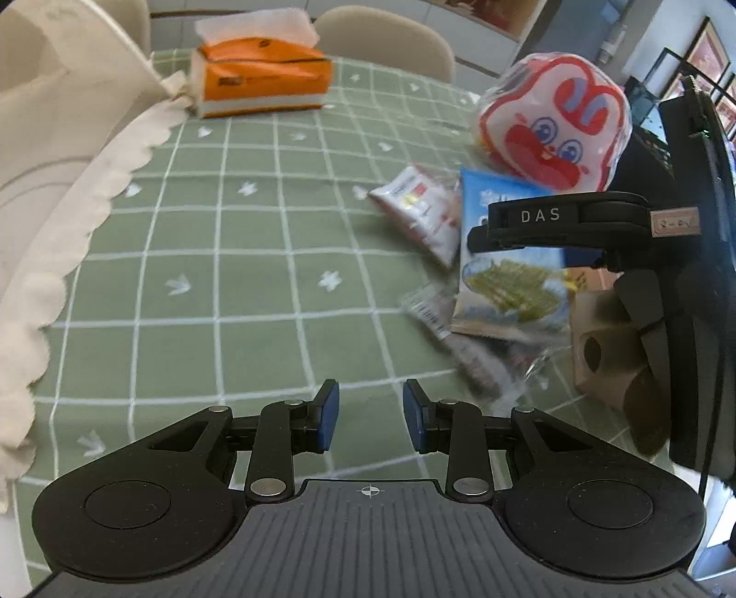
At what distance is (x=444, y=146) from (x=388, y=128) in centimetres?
8.0

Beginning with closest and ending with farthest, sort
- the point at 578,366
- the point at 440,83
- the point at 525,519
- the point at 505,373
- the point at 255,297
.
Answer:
the point at 525,519, the point at 255,297, the point at 505,373, the point at 578,366, the point at 440,83

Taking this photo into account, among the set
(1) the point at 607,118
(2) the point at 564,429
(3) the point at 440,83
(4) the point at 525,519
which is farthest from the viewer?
(3) the point at 440,83

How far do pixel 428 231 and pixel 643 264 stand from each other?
6.59 inches

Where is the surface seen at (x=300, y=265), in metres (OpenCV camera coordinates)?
(-0.047, -0.026, 0.230)

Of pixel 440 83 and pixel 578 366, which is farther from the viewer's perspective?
pixel 440 83

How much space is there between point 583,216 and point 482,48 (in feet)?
4.544

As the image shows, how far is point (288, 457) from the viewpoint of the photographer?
0.070 meters

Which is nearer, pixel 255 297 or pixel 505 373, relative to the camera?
pixel 255 297

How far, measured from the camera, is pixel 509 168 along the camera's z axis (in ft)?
1.375

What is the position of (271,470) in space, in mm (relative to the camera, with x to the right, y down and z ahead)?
(-21, 35, 65)

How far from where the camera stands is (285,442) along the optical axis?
77 mm

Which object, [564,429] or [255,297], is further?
[255,297]

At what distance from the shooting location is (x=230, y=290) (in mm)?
201

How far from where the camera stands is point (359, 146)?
0.348 meters

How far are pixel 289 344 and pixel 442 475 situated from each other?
0.382ft

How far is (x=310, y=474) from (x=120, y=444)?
0.328 ft

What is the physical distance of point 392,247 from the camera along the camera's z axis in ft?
0.877

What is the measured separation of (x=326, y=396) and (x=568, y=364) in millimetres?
238

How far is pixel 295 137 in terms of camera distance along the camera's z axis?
32.3 centimetres

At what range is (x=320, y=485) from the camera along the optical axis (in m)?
0.062

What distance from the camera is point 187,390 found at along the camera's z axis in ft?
0.521

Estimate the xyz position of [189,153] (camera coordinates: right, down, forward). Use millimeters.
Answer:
(-165, -138, 264)
